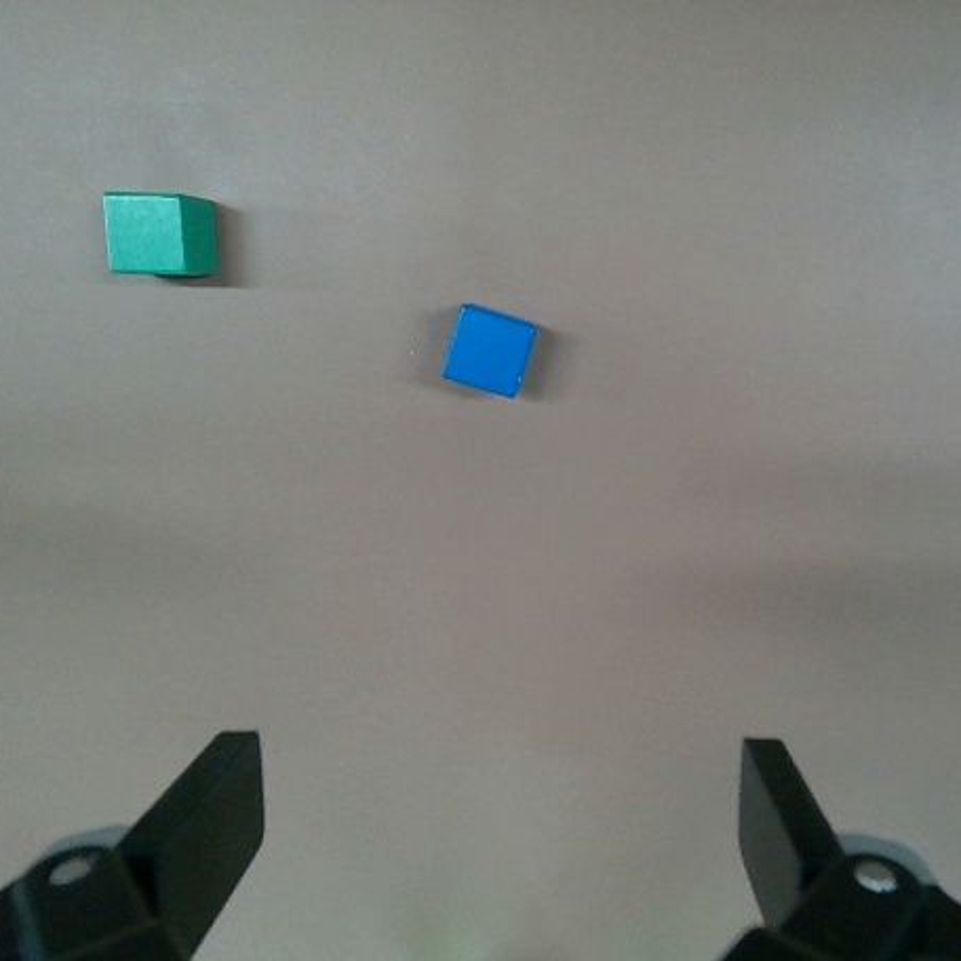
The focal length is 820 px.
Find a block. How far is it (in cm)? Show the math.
Pixel: (159, 232)
Edges: (161, 194), (161, 275)
Span in the image = 275 - 194 = 81 px
True span ~ 4.8 cm
Distance from the camera = focal length * true span / span in the image = 820 * 4.8 / 81 = 48.6 cm
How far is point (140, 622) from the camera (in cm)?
61.3
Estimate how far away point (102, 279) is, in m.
0.559
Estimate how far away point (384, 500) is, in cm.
59.4
